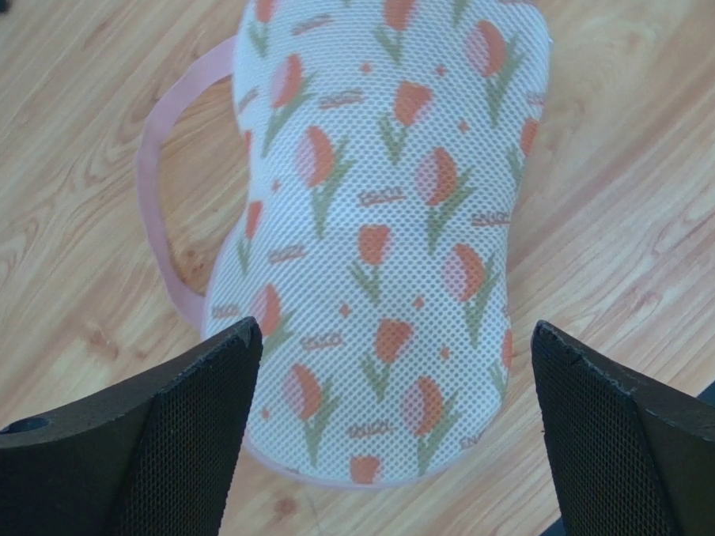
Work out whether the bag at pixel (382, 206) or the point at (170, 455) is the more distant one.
Looking at the bag at pixel (382, 206) and the point at (170, 455), the one further back is the bag at pixel (382, 206).

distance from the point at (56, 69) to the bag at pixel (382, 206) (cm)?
Going straight from the point at (56, 69) to the bag at pixel (382, 206) covers 28.0 centimeters.

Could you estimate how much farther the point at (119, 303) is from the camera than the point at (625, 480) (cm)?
From the camera, the point at (119, 303) is more distant than the point at (625, 480) by 28.1 centimeters.

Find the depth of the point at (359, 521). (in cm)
The distance between the lens and the point at (359, 521) is 32.3 centimeters.

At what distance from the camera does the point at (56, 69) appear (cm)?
Relative to the camera, the point at (56, 69) sits at a depth of 38.1 centimeters.

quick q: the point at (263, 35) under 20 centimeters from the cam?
No.

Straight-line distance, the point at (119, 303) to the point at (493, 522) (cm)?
A string stretched from the point at (119, 303) to the point at (493, 522) would measure 28.5 centimeters.

